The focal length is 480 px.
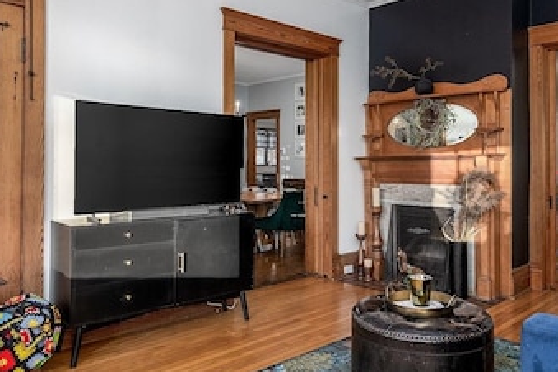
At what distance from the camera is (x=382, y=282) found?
5.07 meters

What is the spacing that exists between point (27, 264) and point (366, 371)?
220 centimetres

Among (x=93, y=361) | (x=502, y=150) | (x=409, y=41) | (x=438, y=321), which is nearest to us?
(x=438, y=321)

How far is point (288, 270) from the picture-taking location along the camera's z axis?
5485mm

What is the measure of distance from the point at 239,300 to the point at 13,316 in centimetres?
190

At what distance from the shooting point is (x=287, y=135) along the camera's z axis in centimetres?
917

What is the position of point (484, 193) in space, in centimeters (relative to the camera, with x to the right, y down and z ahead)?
(189, 6, 434)

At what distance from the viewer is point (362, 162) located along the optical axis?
5372 millimetres

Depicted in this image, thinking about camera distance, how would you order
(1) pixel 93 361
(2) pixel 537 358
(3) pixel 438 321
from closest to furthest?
(2) pixel 537 358 < (3) pixel 438 321 < (1) pixel 93 361

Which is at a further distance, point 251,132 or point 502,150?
point 251,132

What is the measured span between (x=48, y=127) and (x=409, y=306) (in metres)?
2.52

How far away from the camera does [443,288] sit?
15.1 feet

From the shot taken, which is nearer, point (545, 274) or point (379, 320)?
point (379, 320)

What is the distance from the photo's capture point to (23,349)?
2.69 meters

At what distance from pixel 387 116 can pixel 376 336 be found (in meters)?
3.34

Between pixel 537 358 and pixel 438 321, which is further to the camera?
pixel 438 321

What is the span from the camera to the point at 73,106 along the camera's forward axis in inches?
124

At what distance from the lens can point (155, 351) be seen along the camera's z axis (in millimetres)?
3224

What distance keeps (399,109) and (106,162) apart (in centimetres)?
323

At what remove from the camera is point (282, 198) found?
668 cm

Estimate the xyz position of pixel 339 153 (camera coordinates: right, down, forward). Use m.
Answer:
(0.68, -0.36, 5.25)

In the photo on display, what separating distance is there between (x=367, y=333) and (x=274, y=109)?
730 cm

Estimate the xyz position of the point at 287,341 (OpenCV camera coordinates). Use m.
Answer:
(0.06, 1.06, 3.37)
